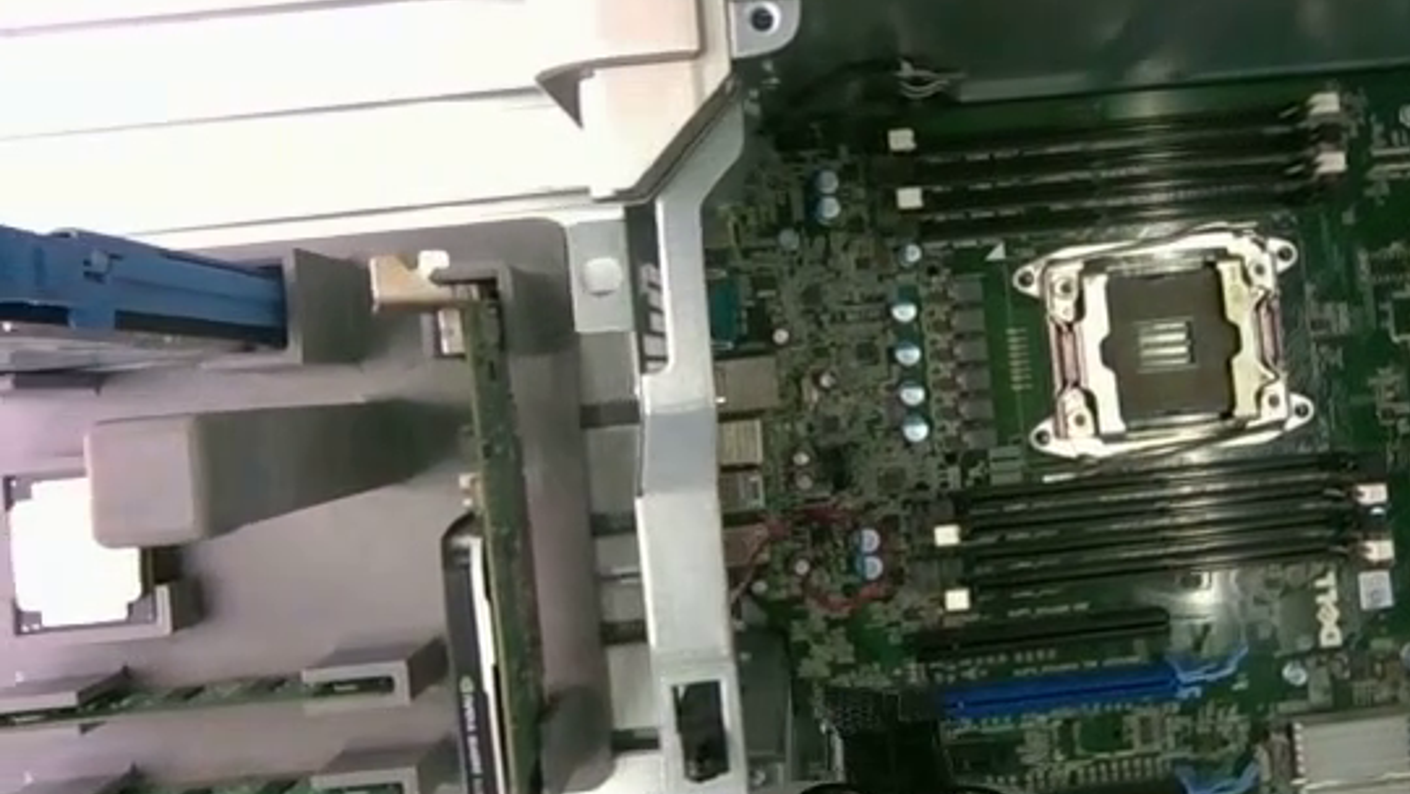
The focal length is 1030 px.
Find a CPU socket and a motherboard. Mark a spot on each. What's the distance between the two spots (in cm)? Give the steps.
CPU socket: pixel (1163, 325), depth ≈ 36.2 cm
Motherboard: pixel (1082, 372), depth ≈ 35.7 cm
Difference across the image ≈ 3.4 cm
Depth difference = 36.2 - 35.7 = 0.5 cm
Total distance = sqrt(difference across the image^2 + depth difference^2) = sqrt(3.4^2 + 0.5^2) = 3.4 cm
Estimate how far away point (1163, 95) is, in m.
0.36
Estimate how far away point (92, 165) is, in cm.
37.6
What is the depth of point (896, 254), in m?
0.36
